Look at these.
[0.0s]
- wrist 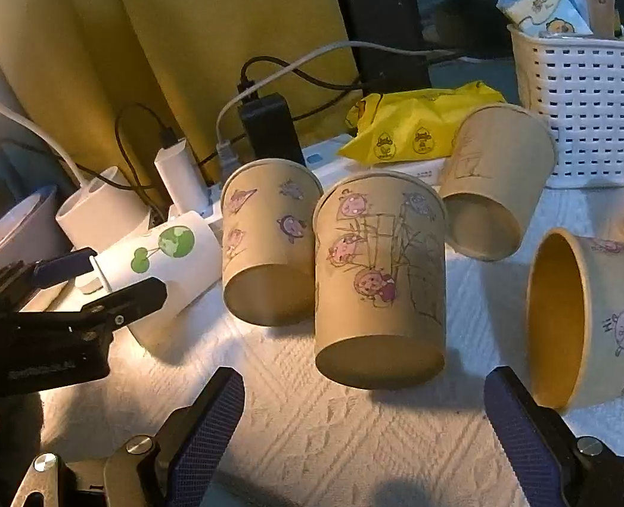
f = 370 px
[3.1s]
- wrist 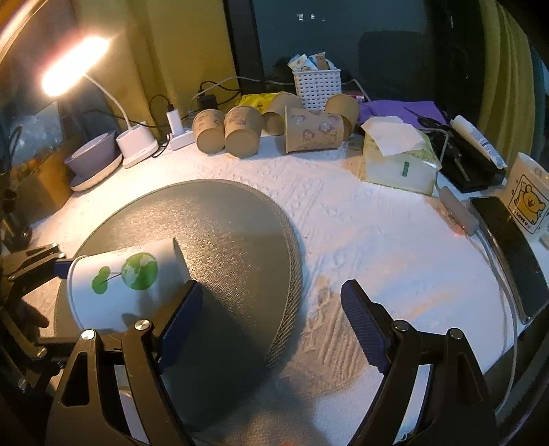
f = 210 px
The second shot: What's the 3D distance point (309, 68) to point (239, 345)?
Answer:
Roughly 48 cm
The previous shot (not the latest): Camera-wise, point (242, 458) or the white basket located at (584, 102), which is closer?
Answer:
Point (242, 458)
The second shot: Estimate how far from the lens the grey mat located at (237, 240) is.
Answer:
Roughly 19 cm
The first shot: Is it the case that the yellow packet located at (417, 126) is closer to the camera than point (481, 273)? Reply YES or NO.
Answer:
NO
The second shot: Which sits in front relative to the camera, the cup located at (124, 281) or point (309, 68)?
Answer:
The cup located at (124, 281)
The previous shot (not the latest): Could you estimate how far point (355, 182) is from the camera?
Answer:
Roughly 17 cm
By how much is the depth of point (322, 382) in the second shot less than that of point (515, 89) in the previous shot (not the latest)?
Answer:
17 cm
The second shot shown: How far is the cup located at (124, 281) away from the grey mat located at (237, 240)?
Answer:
Roughly 11 cm
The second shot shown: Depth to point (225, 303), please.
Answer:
Roughly 15 cm
